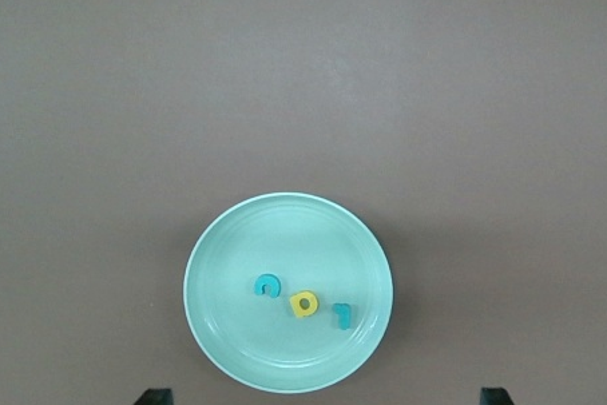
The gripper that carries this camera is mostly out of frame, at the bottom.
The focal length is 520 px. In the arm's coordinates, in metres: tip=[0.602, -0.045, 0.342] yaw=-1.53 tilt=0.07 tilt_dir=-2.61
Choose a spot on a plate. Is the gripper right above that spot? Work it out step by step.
Plate: pixel (298, 238)
Spot straight below the gripper: (338, 216)
Gap right in the picture ~ -0.039 m
Gap up in the picture ~ -0.022 m
Picture right, in the arm's axes = (cos(yaw), sin(yaw)) = (cos(-1.53), sin(-1.53)) = (0.041, -0.999)
Picture up, in the arm's axes = (-sin(yaw), cos(yaw)) = (0.999, 0.041)
Move = gap right * picture right + gap up * picture up = -0.039 * (0.041, -0.999) + (-0.022) * (0.999, 0.041) = (-0.024, 0.038) m
Target = tip + move = (0.602, -0.045) + (-0.024, 0.038) = (0.578, -0.007) m
Length of the move = sqrt((-0.024)**2 + 0.038**2) = 0.045 m
Lined up (within 0.02 m)? 0.045 >= 0.02, so no
